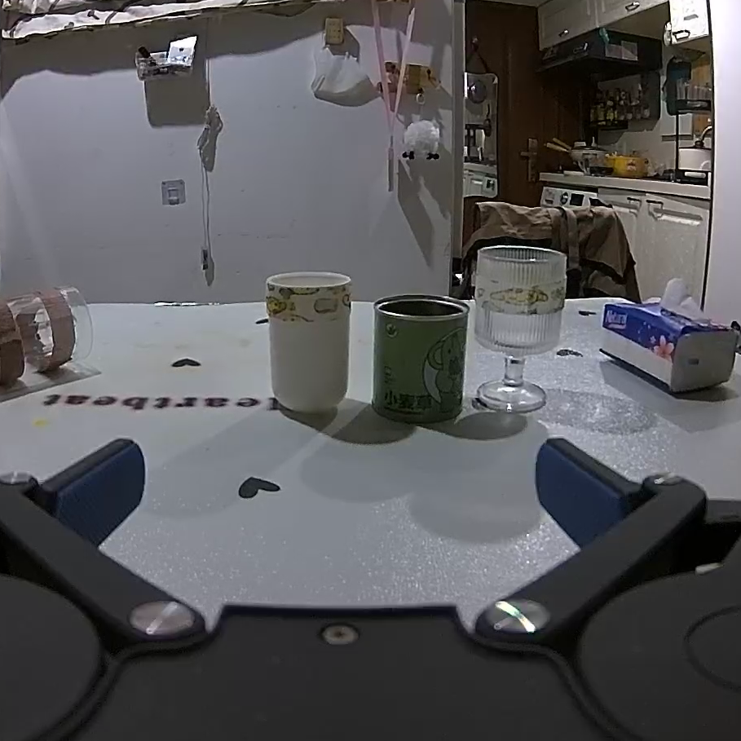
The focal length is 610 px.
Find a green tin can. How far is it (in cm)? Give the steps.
Location: (420, 333)
Edges: (374, 358), (464, 361)
Size in pixels = √((464 − 374)² + (361 − 358)²) = 90 px
Real size ≈ 6.8 cm
Distance from the camera = focal length × real size ÷ size in pixels = 610 × 6.8 ÷ 90 = 46.1 cm
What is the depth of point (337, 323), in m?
0.447
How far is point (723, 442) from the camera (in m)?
0.384
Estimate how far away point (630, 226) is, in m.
2.408
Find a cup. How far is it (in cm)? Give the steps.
Location: (306, 303)
Edges: (269, 342), (348, 342)
Size in pixels = 348 − 269 = 79 px
Real size ≈ 5.9 cm
Distance from the camera = focal length × real size ÷ size in pixels = 610 × 5.9 ÷ 79 = 45.6 cm
